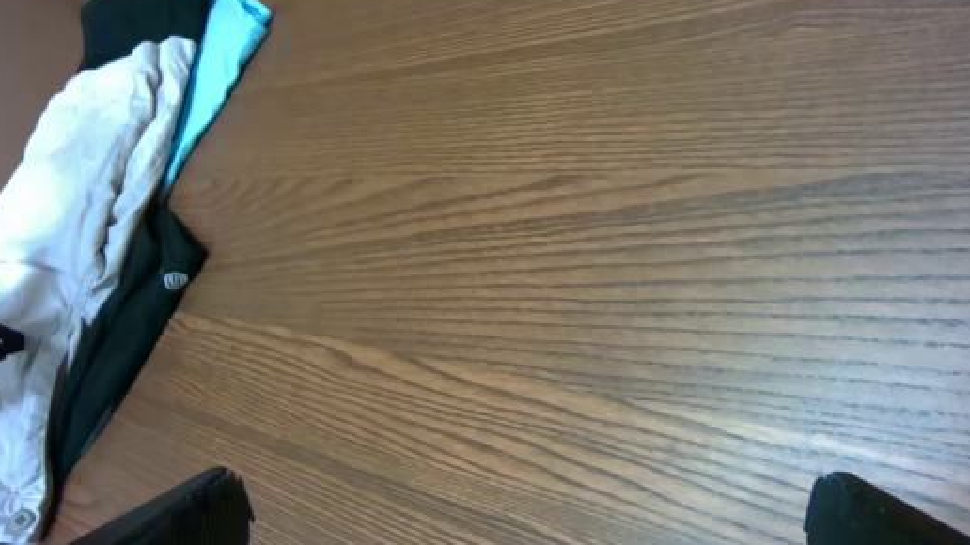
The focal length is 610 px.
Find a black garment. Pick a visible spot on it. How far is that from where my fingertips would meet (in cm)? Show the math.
Where the fingertips would meet: at (525, 503), depth ≈ 9.5 cm
Black garment: at (166, 256), depth ≈ 52.1 cm
Forward = object depth - fingertip depth = 52.1 - 9.5 = 42.6 cm
Right of the fingertips ≈ -31.0 cm
Down from the fingertips ≈ -5.4 cm
Total distance = sqrt(forward^2 + right^2 + down^2) = sqrt(42.6^2 + (-31.0)^2 + (-5.4)^2) = 53.0 cm
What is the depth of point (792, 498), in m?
0.253
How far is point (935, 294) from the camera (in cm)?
25.0
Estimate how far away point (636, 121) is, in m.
0.347
